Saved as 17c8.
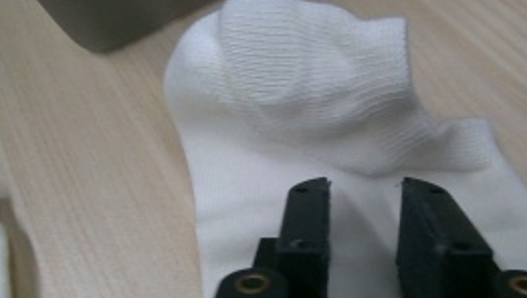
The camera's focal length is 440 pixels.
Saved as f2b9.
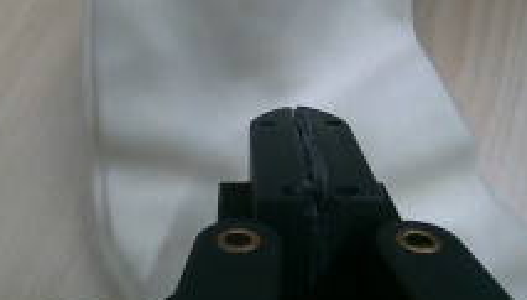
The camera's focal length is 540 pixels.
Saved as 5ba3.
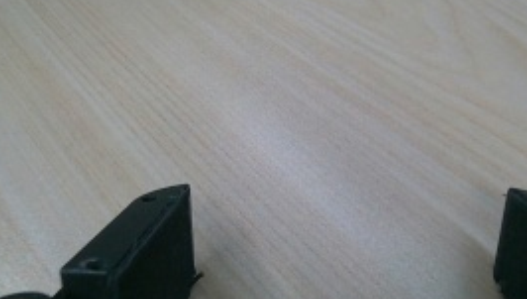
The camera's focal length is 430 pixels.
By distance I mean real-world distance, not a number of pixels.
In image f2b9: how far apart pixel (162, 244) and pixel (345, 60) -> 0.064 m
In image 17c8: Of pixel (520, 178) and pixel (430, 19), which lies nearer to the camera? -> pixel (520, 178)
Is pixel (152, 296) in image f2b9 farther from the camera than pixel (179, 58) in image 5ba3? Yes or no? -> no
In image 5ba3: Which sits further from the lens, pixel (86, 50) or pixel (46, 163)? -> pixel (86, 50)
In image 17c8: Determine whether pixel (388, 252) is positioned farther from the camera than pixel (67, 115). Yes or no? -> no
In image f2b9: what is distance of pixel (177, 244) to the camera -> 0.120 m
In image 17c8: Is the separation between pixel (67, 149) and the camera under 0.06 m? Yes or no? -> no
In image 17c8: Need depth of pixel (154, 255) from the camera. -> 0.120 m
